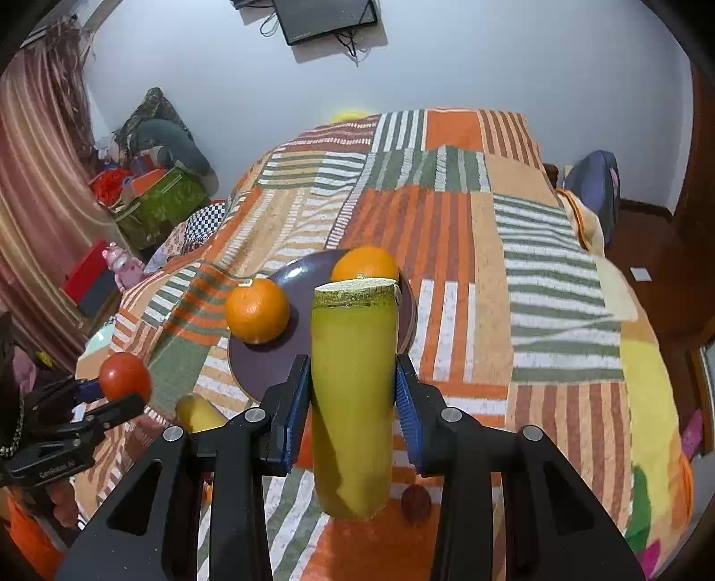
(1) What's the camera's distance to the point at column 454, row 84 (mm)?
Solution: about 871 millimetres
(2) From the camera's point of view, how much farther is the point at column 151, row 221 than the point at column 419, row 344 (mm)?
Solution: about 932 millimetres
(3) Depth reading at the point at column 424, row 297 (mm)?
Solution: about 260 millimetres
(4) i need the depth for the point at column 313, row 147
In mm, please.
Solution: about 492 millimetres
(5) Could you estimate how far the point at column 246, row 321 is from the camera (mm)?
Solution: about 247 millimetres
